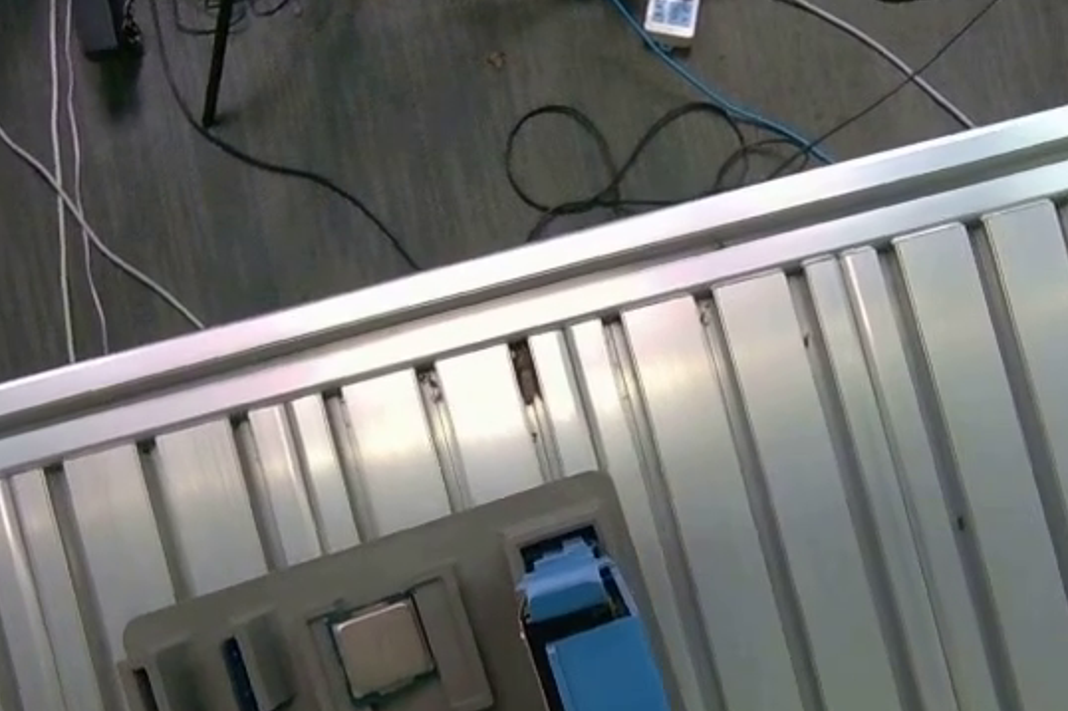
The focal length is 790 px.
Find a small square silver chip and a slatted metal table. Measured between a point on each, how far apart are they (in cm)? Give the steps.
Small square silver chip: pixel (380, 646), depth ~ 30.6 cm
Slatted metal table: pixel (886, 487), depth ~ 33.0 cm
Gap in the image plane ~ 21.6 cm
Depth gap = 33.0 - 30.6 = 2.4 cm
Distance = sqrt(gap in the image plane**2 + depth gap**2) = sqrt(21.6**2 + 2.4**2) = 21.7 cm
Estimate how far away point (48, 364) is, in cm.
117.2
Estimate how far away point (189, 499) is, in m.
0.325
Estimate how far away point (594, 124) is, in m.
1.186
